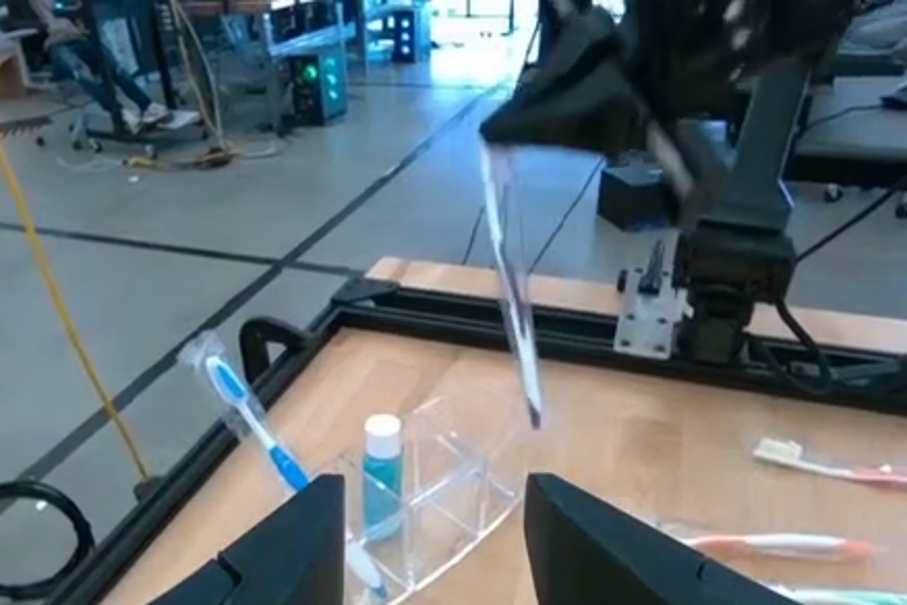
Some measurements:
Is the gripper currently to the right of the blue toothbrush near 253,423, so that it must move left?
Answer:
yep
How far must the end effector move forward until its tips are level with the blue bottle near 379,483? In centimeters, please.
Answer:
29.5 cm
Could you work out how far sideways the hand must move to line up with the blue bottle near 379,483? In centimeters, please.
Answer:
0.5 cm left
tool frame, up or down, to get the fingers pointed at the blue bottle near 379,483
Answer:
down
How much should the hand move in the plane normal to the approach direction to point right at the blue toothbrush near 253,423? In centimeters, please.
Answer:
7.7 cm left / 9.7 cm down
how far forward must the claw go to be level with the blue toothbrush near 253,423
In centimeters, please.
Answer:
25.1 cm
